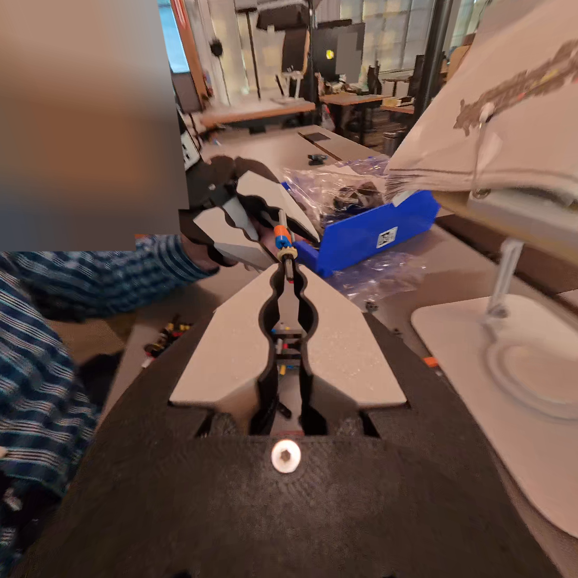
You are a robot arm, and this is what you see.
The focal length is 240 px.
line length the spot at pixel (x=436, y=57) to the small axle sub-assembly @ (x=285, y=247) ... 104.2 cm
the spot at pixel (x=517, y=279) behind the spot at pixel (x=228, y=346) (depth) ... 28.1 cm
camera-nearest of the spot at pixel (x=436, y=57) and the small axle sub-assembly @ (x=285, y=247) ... the small axle sub-assembly @ (x=285, y=247)
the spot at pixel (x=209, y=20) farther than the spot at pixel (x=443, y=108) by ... 414.0 cm
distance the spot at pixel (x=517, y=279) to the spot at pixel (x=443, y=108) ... 26.6 cm
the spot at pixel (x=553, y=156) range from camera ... 15.3 cm
